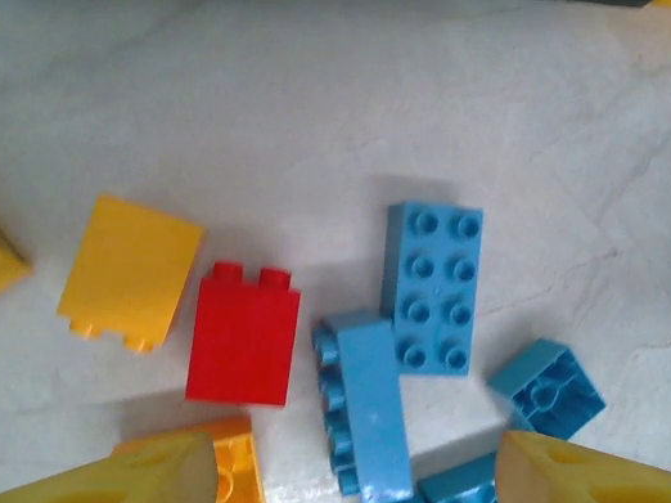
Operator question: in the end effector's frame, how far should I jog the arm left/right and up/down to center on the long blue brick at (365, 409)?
Right by 4 mm and down by 44 mm.
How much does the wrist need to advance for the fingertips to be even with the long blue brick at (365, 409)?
64 mm.
